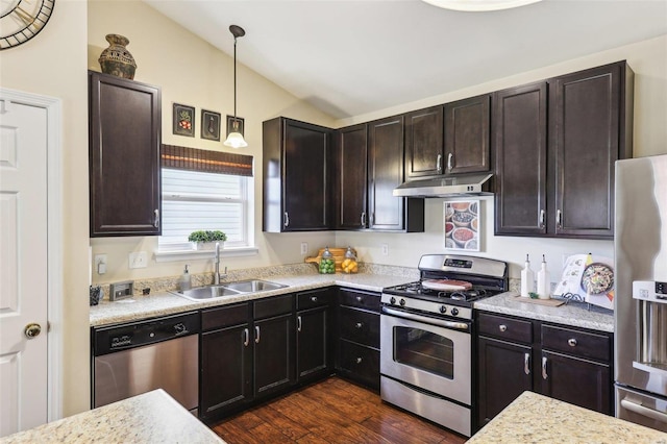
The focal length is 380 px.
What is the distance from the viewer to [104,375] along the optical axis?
7.15 feet

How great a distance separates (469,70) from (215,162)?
226 centimetres

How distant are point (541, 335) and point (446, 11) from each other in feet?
6.92

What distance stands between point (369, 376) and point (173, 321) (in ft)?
5.57

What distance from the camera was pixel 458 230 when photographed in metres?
3.32

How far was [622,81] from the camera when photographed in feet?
7.40

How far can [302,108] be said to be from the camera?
404cm

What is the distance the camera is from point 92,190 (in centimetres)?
232

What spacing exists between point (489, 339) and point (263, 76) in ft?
9.96

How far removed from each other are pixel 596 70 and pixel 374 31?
1470 mm

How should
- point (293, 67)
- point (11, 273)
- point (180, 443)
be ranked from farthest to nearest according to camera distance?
1. point (293, 67)
2. point (11, 273)
3. point (180, 443)

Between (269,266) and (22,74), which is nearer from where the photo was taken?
(22,74)

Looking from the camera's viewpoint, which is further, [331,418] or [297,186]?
[297,186]

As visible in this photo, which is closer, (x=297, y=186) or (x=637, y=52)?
(x=637, y=52)

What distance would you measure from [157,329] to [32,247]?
0.87 metres

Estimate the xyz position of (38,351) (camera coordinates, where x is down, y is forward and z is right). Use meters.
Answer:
(0.63, 1.84, -1.44)

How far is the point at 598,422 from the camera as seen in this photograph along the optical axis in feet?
3.46

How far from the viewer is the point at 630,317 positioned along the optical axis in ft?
6.14

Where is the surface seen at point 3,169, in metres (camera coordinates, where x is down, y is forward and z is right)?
(-0.24, 1.75, -1.52)

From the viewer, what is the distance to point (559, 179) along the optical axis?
2.49m

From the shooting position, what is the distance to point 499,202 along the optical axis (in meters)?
2.79

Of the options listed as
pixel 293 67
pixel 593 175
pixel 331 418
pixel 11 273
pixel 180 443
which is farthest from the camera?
pixel 293 67

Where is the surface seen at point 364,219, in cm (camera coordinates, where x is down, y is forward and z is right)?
(-3, 368, 30)
